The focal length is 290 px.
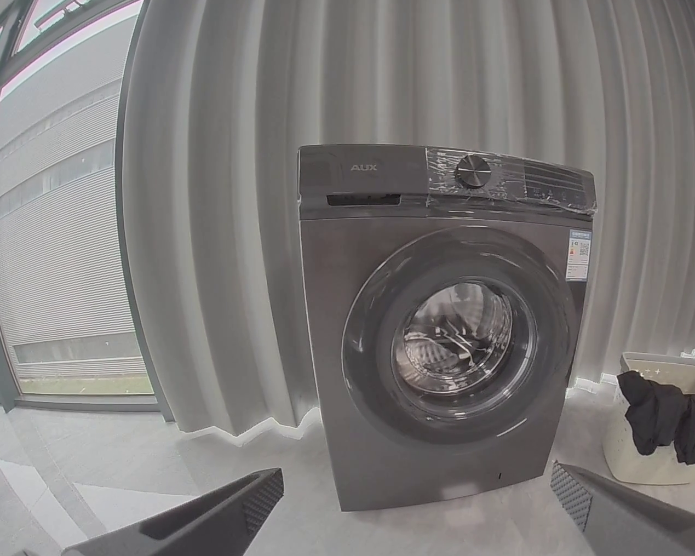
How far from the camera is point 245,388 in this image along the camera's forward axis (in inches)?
38.48

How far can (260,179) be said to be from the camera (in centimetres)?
85.5

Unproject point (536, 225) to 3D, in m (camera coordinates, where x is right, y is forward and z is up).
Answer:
(0.349, 0.463, 0.113)

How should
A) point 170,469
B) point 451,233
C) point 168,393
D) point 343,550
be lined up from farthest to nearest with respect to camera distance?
point 168,393
point 170,469
point 343,550
point 451,233

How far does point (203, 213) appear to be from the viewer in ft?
2.870

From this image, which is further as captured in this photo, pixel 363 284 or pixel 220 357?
pixel 220 357

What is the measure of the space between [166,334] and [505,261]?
1.062m

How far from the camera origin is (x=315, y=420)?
1.052 m

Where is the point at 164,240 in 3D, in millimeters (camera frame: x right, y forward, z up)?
(-613, 912, 139)

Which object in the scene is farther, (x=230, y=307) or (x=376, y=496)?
(x=230, y=307)

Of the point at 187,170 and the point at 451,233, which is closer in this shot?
the point at 451,233

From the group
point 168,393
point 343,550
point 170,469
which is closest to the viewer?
point 343,550

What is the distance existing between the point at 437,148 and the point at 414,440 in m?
0.557

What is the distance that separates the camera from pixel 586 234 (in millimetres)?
463

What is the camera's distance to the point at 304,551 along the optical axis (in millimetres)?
493

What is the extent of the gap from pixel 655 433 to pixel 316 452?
1.018 m

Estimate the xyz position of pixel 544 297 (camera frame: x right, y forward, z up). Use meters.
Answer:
(0.371, 0.458, -0.027)

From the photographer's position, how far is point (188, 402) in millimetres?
982

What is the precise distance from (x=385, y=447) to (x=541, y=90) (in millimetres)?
1280

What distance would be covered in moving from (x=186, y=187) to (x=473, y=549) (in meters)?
1.250

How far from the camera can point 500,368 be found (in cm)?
54.7

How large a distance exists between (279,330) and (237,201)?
0.428m

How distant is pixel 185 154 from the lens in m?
0.828
